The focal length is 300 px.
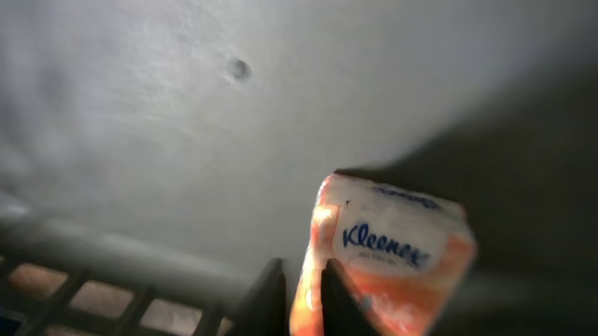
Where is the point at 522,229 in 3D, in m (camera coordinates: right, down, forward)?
(0.087, 0.024, 0.119)

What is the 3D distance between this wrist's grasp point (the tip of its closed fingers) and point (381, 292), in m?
0.04

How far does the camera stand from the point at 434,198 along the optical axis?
113mm

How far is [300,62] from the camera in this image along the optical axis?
0.336 feet

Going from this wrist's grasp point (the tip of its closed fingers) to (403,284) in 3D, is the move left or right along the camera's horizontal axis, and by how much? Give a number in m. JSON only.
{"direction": "right", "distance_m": 0.037}

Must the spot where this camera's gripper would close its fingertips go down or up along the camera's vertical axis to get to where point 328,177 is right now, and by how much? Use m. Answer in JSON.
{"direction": "up", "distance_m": 0.030}

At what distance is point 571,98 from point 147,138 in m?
0.15

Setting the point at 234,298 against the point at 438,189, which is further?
the point at 234,298

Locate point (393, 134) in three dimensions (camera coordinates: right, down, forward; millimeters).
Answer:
(33, -12, 109)

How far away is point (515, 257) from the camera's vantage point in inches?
4.91

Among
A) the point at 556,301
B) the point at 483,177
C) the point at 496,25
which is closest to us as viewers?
the point at 496,25

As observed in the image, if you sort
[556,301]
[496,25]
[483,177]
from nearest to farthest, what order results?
[496,25] < [483,177] < [556,301]

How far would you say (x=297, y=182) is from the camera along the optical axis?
12.5cm

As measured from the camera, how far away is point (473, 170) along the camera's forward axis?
0.11m

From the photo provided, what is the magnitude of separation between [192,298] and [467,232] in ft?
0.43

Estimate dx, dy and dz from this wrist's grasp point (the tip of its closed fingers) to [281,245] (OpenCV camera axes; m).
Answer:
(-0.008, 0.002, 0.045)

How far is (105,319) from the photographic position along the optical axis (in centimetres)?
14.0

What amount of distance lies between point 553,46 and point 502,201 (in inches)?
2.17

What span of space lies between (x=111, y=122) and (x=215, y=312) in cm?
10.0

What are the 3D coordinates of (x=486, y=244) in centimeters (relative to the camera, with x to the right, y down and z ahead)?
(7.6, 3.1, 12.4)

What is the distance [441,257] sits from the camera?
0.10 m

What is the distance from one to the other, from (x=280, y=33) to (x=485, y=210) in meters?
0.10

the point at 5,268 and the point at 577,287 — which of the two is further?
the point at 5,268

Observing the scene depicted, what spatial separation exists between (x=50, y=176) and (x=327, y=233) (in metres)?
0.14

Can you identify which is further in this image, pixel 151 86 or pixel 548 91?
pixel 151 86

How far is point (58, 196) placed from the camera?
152 millimetres

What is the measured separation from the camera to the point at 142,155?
0.434 ft
